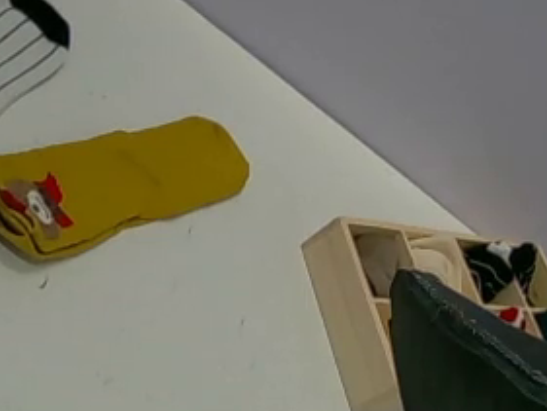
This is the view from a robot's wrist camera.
Q: From the camera's point of view, is the mustard-yellow sock located at (109, 186) more than 76 centimetres away?
A: no
Q: Let me know the depth of the wooden compartment tray located at (343, 306). I need it in centimetres. Round it.
A: About 65 centimetres from the camera.
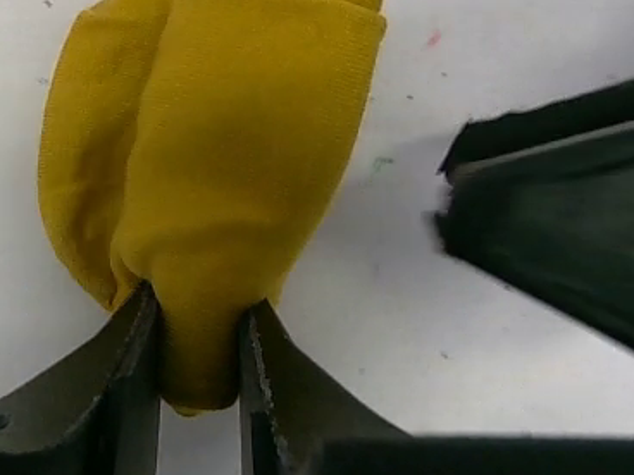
Q: From the camera's point of view, is the spot at pixel (12, 185) more than 9 centimetres away?
A: yes
Q: Let me know the depth of the spot at pixel (422, 357). I need it in centimetres. Round it.
A: About 21 centimetres from the camera.
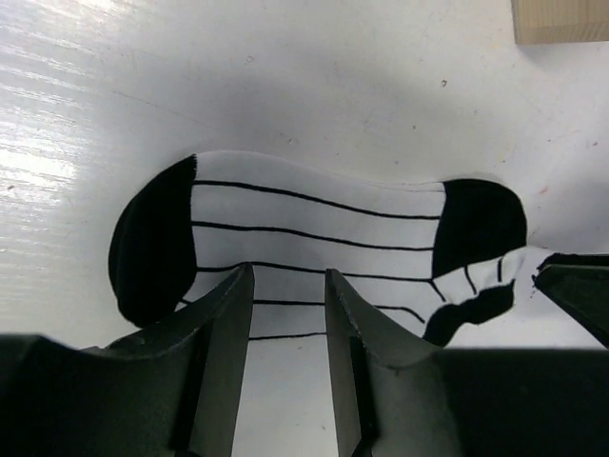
Q: From the camera's point of view, is the spot at pixel (185, 87) more than 7.2 centimetres away?
A: yes
Q: Let me know the depth of the striped sock located at (313, 238). I need it in centimetres. Round it.
A: About 17 centimetres from the camera.
